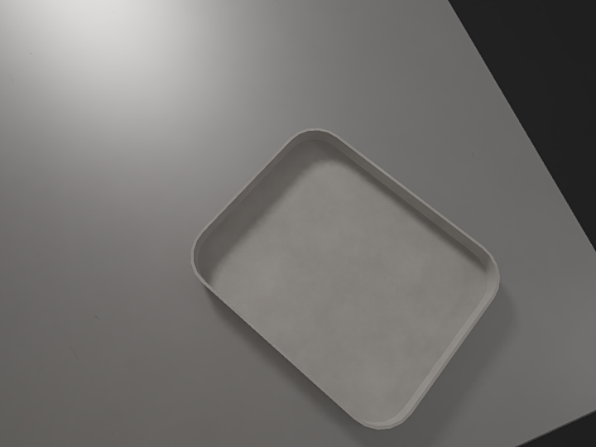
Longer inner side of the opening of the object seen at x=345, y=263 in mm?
around 260mm
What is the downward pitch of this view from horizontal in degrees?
around 73°
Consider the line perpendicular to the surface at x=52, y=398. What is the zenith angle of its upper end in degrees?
around 0°
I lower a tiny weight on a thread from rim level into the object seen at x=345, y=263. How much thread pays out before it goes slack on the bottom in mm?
around 22mm
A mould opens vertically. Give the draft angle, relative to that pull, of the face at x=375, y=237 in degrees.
around 90°
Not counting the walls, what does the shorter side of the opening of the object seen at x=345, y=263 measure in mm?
around 207mm
